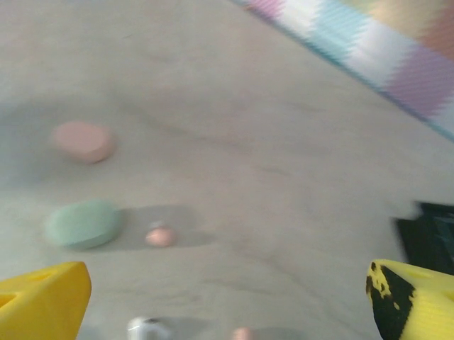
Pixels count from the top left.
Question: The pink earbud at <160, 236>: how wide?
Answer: 2.6 centimetres

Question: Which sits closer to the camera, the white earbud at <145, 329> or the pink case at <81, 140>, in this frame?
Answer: The white earbud

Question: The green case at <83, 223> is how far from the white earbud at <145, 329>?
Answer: 10.5 centimetres

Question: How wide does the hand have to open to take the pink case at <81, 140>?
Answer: 4.4 centimetres

